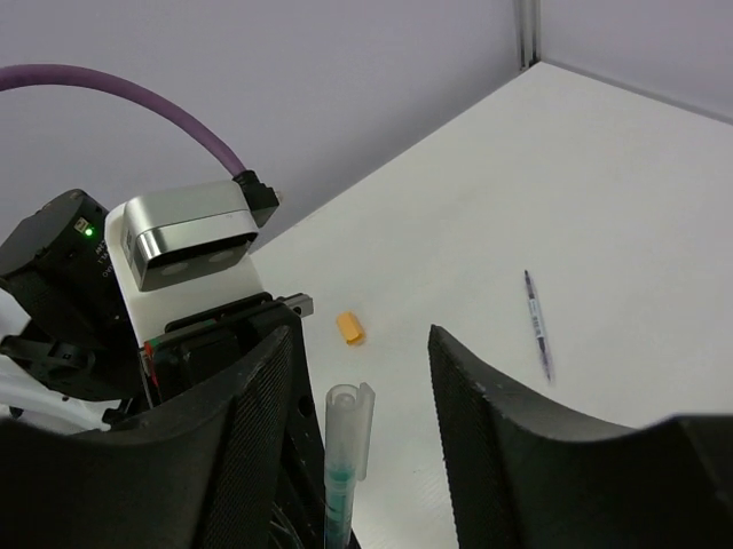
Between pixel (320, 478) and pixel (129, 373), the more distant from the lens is pixel (129, 373).
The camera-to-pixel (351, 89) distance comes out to 686 millimetres.
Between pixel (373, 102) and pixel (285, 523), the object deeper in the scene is pixel (373, 102).
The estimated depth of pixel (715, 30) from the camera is 543 millimetres.
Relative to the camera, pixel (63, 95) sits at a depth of 510 millimetres.
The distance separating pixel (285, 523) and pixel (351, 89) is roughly 638 millimetres.
